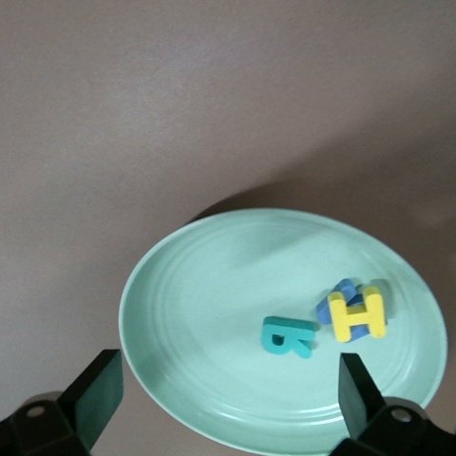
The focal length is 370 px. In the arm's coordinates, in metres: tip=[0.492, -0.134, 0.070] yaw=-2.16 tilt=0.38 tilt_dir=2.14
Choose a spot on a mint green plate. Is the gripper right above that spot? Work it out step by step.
Mint green plate: pixel (199, 294)
Where the gripper would land: (256, 282)
Offset right in the picture ≈ -0.039 m
Offset up in the picture ≈ -0.013 m
Picture right, in the arm's axes = (cos(yaw), sin(yaw)) = (cos(-2.16), sin(-2.16)) = (-0.556, -0.831)
Picture up, in the arm's axes = (-sin(yaw), cos(yaw)) = (0.831, -0.556)
Move = offset right × picture right + offset up × picture up = -0.039 × (-0.556, -0.831) + (-0.013) × (0.831, -0.556) = (0.011, 0.040) m
New position = tip + move = (0.492, -0.134) + (0.011, 0.040) = (0.503, -0.094) m
Length of the move = √(0.011² + 0.040²) = 0.041 m
Lined up (within 0.02 m)? 0.041 ≥ 0.02, so no
